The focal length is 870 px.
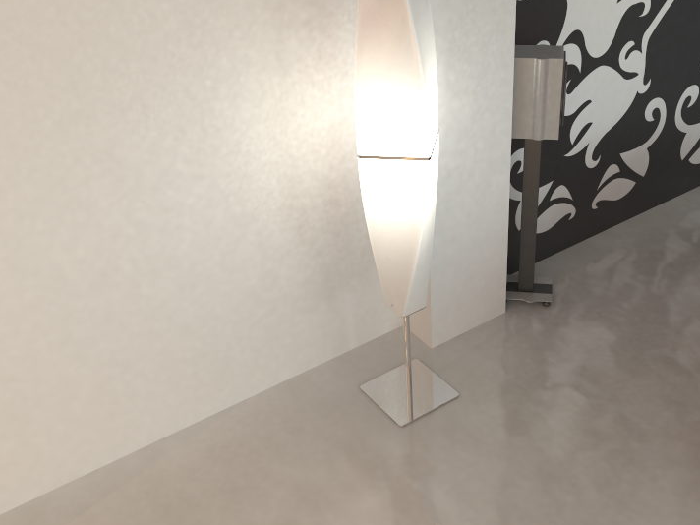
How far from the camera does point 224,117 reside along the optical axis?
280 centimetres

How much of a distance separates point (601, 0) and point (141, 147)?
2.00 m

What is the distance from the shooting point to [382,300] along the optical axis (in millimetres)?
3566

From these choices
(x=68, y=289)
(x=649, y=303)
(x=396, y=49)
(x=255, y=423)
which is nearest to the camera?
(x=396, y=49)

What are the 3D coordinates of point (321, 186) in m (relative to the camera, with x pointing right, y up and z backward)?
(-0.10, 0.27, -3.14)

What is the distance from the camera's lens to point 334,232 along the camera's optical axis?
129 inches

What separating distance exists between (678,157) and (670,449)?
6.06ft

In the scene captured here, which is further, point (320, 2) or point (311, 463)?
point (311, 463)

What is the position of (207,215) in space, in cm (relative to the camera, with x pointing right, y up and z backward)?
(-47, 16, -293)

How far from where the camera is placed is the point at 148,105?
2.64 meters

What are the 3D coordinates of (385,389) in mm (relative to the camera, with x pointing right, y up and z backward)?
(139, -490, -3357)

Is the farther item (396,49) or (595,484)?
(595,484)

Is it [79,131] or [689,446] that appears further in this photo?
[689,446]

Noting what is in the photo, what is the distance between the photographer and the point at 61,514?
117 inches

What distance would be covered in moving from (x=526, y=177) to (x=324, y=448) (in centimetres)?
133

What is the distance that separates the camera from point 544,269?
13.1ft

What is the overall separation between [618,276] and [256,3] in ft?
6.92

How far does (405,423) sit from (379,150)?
1072mm

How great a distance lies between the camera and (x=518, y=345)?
3.53m

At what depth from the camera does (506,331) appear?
11.9ft

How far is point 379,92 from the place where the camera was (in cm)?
258

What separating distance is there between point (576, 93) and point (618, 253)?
828 millimetres

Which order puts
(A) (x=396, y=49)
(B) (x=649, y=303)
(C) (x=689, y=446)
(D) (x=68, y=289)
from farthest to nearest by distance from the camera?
(B) (x=649, y=303) → (C) (x=689, y=446) → (D) (x=68, y=289) → (A) (x=396, y=49)
